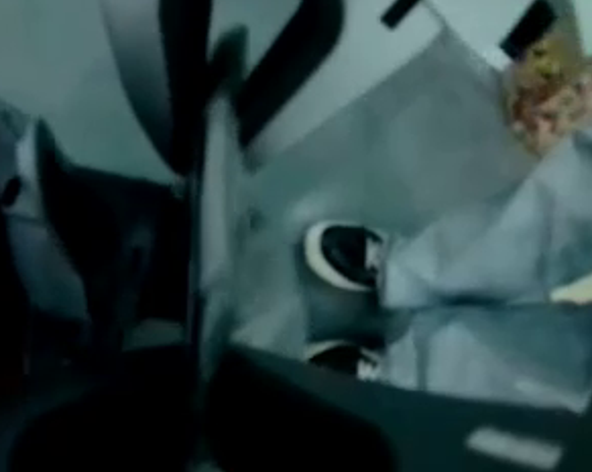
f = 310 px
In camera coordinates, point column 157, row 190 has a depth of 10.3 cm.
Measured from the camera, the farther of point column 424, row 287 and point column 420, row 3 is point column 424, row 287.
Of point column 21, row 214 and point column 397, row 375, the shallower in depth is point column 21, row 214.
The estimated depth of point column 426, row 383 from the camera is 42.8 cm.
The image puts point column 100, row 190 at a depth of 8.7 cm.
